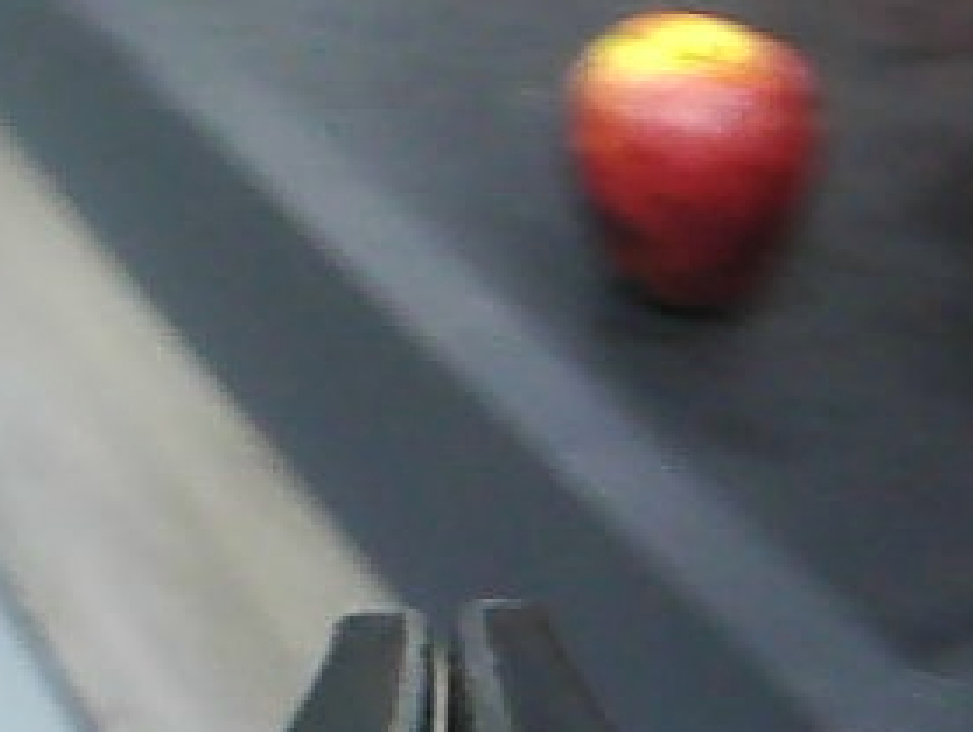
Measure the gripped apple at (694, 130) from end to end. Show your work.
Physical size ≈ 8.9 cm
Edges: (694, 15), (694, 309)
Size in the image = 309 − 15 = 294 px
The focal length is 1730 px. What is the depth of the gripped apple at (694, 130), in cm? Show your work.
Distance = focal length × physical size ÷ size in the image = 1730 × 8.9 ÷ 294 = 52.4 cm
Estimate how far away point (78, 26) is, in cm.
54.4
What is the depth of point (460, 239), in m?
0.570
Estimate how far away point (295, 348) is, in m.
0.476
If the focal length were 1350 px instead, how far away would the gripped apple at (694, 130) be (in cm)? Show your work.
Distance = focal length × physical size ÷ size in the image = 1350 × 8.9 ÷ 294 = 40.9 cm
